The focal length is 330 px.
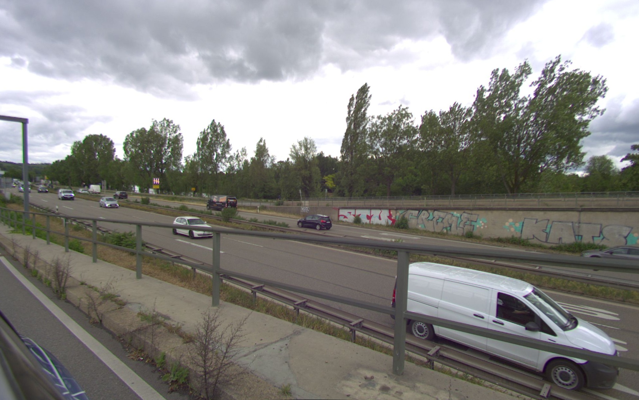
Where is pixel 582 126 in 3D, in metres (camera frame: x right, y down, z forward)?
(27.82, -7.32, 34.52)

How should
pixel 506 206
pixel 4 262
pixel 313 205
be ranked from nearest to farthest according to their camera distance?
pixel 4 262, pixel 506 206, pixel 313 205

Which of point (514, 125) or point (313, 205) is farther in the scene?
point (313, 205)

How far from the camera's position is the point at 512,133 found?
39.9 metres

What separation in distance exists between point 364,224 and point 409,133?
617 inches

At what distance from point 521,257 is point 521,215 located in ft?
23.7

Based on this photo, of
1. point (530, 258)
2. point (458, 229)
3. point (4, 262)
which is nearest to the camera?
point (4, 262)

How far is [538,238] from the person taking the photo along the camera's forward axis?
92.0 ft

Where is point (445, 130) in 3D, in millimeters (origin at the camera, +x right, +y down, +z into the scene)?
(14949, -7577, 38051)

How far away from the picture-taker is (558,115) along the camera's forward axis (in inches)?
1398

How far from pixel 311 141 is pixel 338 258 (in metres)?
47.2

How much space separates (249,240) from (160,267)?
1050 cm

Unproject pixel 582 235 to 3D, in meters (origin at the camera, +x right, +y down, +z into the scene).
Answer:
(21.21, 2.83, 26.26)

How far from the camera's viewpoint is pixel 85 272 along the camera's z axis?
6.52 metres

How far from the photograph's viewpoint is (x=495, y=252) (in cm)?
2497

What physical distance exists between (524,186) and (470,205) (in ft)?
38.1

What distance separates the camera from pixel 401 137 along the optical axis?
45.2m

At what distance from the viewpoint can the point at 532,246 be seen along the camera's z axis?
27985 millimetres

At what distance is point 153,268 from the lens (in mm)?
15178

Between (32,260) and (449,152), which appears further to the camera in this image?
(449,152)

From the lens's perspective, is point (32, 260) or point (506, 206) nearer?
point (32, 260)

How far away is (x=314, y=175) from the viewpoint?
74.2m

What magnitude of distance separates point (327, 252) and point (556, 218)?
65.4 feet
